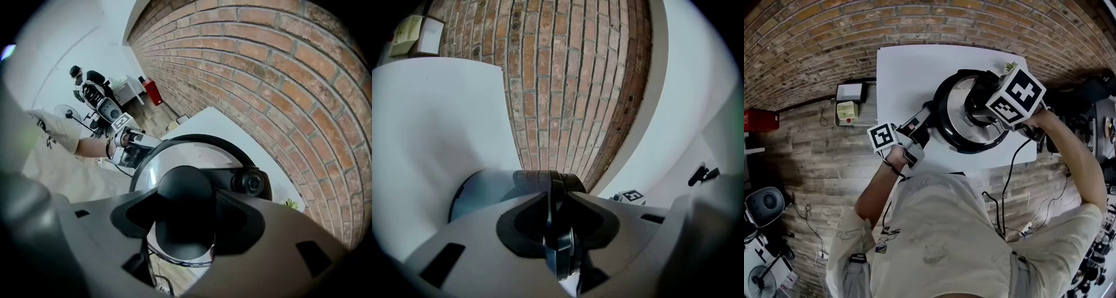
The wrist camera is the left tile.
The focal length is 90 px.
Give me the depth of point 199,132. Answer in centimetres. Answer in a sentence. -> From the lens, point 199,132 is about 44.5 cm away.
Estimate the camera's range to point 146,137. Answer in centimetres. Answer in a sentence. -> Along the camera's viewing axis, point 146,137 is 20.2 cm out.
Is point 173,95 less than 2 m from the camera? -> yep
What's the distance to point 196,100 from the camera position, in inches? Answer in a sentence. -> The z-distance from the camera to point 196,100 is 26.6 in.
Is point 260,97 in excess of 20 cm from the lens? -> yep
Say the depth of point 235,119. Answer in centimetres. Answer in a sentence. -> Relative to the camera, point 235,119 sits at a depth of 43.3 cm.
